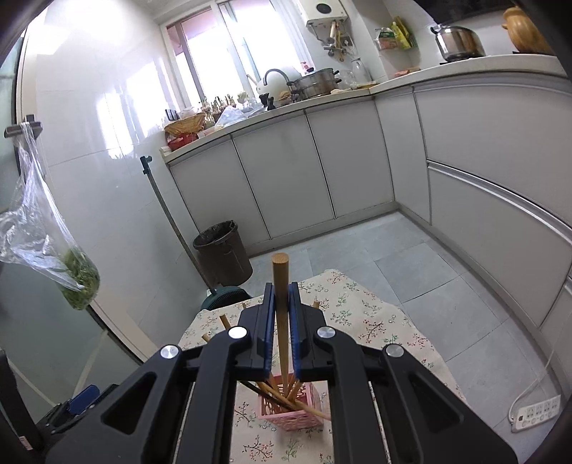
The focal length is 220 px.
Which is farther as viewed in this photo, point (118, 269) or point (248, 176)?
point (248, 176)

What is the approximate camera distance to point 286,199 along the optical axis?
1.223 metres

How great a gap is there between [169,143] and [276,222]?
0.821 meters

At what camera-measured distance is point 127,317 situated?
447mm

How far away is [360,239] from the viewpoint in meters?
1.178

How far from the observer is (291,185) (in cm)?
118.8

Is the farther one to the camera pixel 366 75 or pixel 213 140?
pixel 366 75

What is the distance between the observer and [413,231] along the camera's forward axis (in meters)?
1.053

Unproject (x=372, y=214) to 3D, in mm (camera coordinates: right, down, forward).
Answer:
(563, -136, 1290)

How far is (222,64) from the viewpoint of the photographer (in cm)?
140.3

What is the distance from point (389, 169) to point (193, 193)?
1160mm

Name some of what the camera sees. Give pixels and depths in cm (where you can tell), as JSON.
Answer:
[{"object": "power strip", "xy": [536, 410]}, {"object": "wooden chopstick", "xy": [281, 286], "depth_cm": 10.9}]

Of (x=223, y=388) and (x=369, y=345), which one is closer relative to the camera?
(x=223, y=388)

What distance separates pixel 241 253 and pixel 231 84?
1.411 m

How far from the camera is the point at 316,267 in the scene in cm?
110.3

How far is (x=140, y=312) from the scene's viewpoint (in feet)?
2.030

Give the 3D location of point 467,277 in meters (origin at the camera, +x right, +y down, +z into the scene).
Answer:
(0.753, 0.170, 0.648)

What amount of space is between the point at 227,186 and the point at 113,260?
74.4 cm
